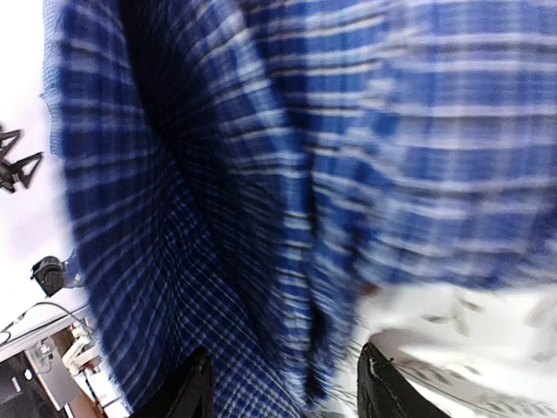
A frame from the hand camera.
In camera coordinates, point x=488, y=213 has a depth of 0.056 metres.
The distance from the camera to point x=350, y=360 comes out to 0.104 metres.
A string stretched from point x=405, y=187 to point x=376, y=263 would measure 0.024 metres.
Measured from the camera, the farther of point x=441, y=98 and point x=248, y=130 is point x=248, y=130.
The range from the camera to point x=405, y=187 is 0.068 metres.
Point x=289, y=73 lies at roughly 0.073 metres from the camera.
